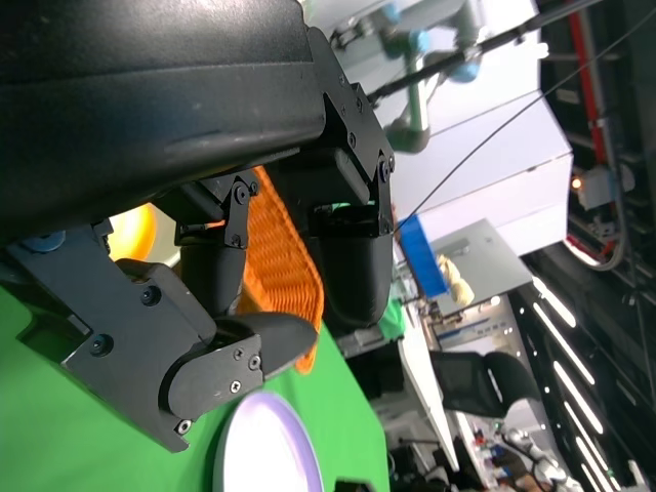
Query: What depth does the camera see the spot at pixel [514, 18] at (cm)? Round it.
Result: 164 centimetres.
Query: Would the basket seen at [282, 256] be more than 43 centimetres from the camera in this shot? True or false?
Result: True.
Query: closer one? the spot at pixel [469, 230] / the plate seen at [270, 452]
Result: The plate seen at [270, 452].
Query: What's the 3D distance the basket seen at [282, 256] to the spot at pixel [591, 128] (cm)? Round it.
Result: 438 centimetres.
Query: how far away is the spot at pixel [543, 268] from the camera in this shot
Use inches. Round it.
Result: 209 inches.
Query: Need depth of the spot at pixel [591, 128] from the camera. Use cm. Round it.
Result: 388 centimetres.
